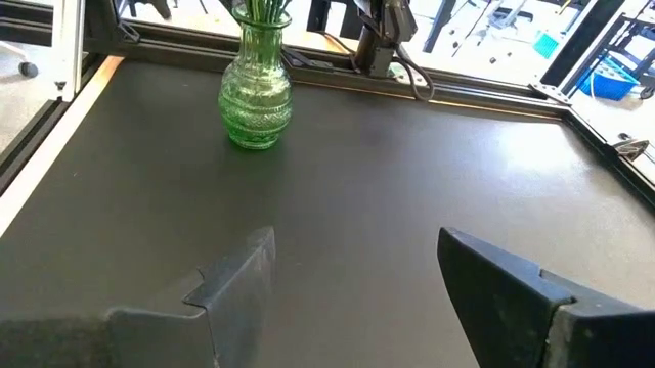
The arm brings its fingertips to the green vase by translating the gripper 8.3 centimetres left, 3.1 centimetres up and 22.6 centimetres forward.
